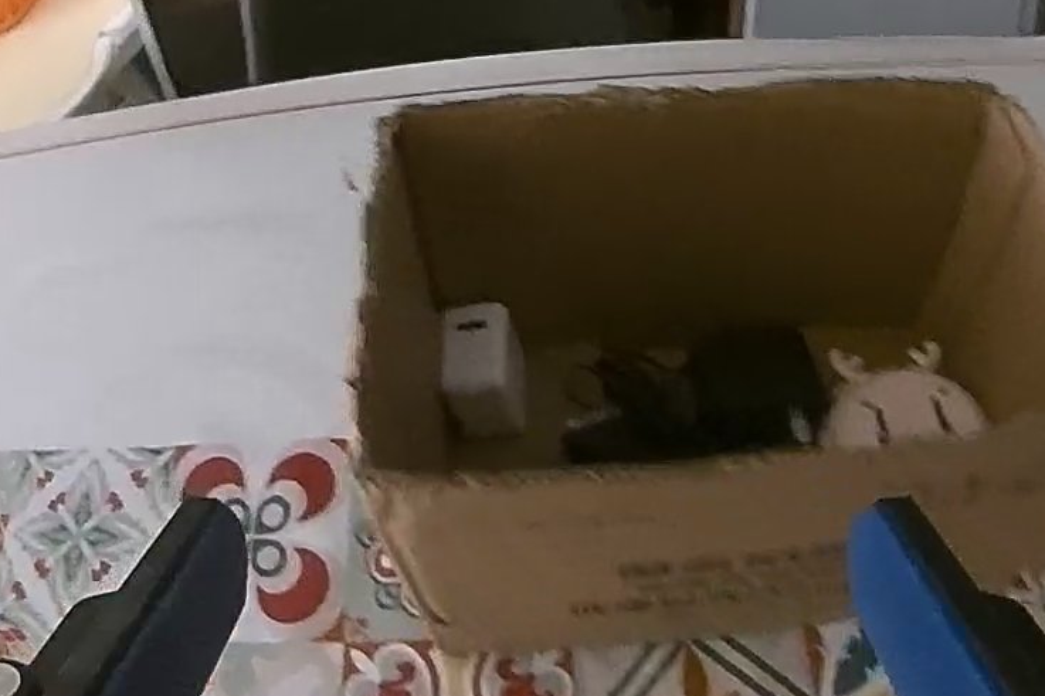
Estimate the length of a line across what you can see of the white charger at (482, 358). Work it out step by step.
Real size ≈ 5.6 cm
Opposite edges: (482, 302), (482, 438)
Size in the image = 438 - 302 = 136 px
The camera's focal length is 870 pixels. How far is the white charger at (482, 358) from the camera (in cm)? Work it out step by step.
Depth = focal length * real size / size in the image = 870 * 5.6 / 136 = 35.8 cm
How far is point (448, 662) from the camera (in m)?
0.311
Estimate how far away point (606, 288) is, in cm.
36.3
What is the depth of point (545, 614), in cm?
27.1
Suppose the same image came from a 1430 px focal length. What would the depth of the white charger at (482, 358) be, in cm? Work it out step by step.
Depth = focal length * real size / size in the image = 1430 * 5.6 / 136 = 58.9 cm
